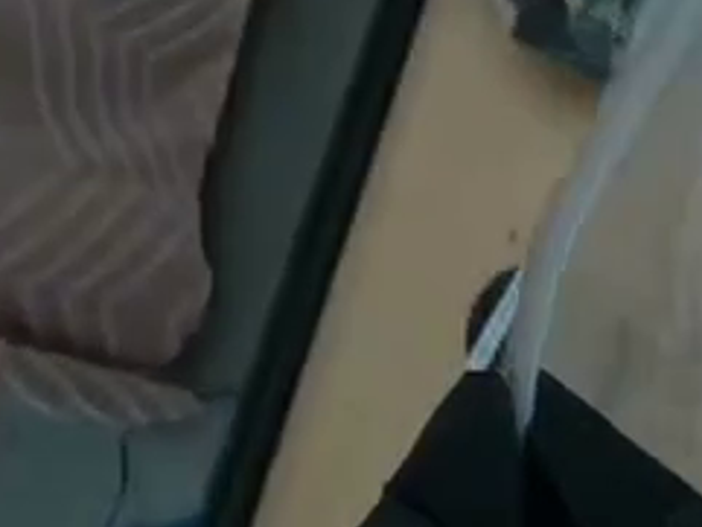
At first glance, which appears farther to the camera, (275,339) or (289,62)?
(289,62)

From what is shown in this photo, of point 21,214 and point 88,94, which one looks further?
point 88,94

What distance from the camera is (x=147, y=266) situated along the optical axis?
1.227m

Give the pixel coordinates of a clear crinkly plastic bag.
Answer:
[662,91]

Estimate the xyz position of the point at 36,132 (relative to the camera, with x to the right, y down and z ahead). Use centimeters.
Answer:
(-35.8, -15.1, 111.4)

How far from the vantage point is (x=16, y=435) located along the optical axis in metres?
1.517

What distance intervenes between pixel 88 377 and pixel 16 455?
40.8 cm

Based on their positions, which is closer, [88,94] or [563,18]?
[563,18]

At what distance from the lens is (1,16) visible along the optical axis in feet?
3.418

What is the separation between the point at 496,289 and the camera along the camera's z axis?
0.429m

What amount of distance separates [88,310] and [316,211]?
729mm

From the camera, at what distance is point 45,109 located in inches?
44.17

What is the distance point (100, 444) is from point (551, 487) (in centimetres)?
143.9

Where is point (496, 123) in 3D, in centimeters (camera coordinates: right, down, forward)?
(7.7, -7.4, 49.1)

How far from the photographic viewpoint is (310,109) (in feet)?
4.461

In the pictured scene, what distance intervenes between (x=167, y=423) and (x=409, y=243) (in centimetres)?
97.4

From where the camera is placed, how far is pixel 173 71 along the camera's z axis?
1.294 m

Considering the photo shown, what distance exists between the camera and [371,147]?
1.695ft
